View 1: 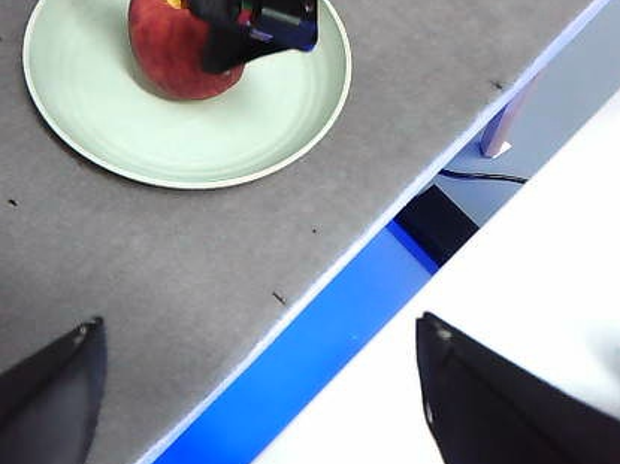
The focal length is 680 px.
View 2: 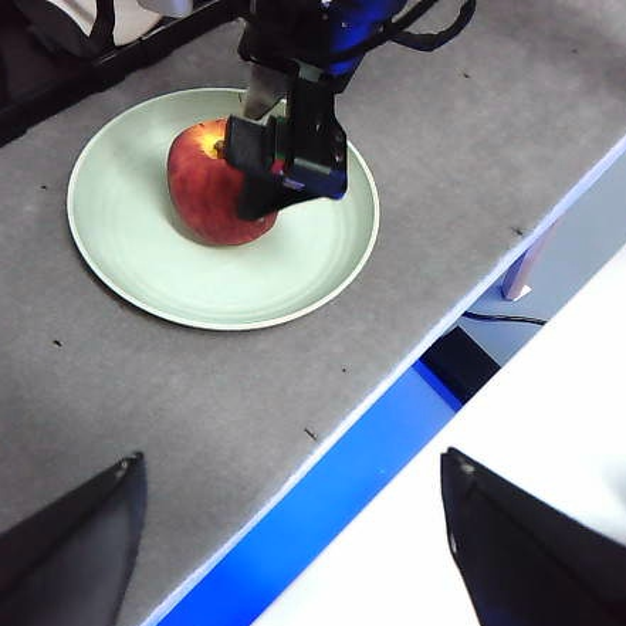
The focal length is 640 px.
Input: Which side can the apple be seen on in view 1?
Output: left
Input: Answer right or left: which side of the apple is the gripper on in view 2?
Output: right
